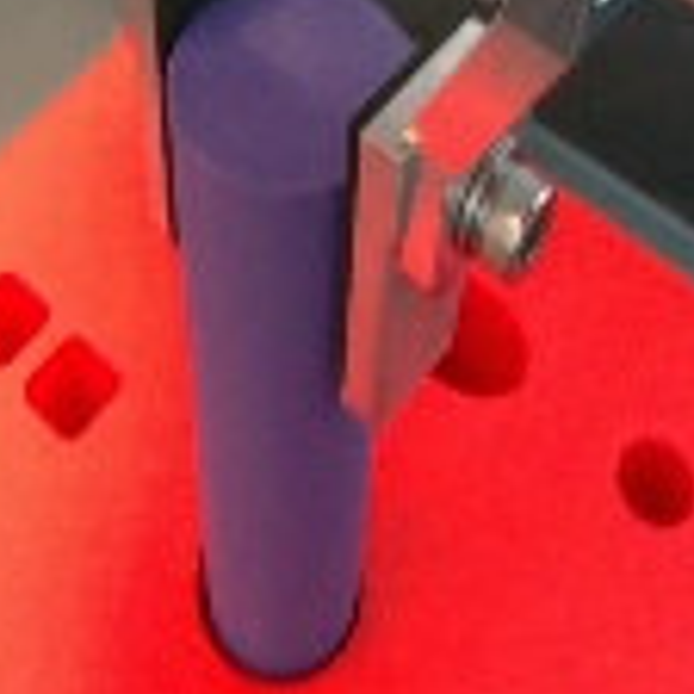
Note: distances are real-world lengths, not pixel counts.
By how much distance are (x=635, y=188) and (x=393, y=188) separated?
0.24 meters

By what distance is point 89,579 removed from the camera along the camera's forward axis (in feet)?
0.66

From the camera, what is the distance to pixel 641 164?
332mm

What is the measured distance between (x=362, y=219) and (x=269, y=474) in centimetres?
4.5

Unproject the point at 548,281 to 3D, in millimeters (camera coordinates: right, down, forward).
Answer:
(50, -12, 250)

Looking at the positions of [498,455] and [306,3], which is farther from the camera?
[498,455]

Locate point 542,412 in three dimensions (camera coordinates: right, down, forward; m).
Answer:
(0.045, 0.012, 0.231)

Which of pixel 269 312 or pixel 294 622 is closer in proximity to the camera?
pixel 269 312

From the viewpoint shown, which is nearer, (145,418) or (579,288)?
(145,418)

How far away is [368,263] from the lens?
0.12 meters

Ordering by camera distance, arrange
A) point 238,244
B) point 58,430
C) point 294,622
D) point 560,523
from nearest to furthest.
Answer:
point 238,244
point 294,622
point 560,523
point 58,430

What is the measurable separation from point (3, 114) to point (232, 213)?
0.25 meters

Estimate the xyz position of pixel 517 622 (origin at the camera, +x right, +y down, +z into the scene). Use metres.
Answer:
(0.035, 0.044, 0.204)

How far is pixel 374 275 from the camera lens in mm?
123

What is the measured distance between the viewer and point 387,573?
0.21 metres

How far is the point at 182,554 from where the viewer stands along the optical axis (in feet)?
0.67

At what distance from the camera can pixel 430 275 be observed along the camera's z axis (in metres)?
0.12

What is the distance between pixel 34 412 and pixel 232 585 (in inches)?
2.94

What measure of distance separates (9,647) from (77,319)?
67 mm

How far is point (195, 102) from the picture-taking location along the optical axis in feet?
0.41

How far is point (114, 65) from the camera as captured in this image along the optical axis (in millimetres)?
278

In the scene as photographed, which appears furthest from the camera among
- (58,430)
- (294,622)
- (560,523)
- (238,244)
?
(58,430)

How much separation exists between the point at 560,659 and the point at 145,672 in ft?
0.28
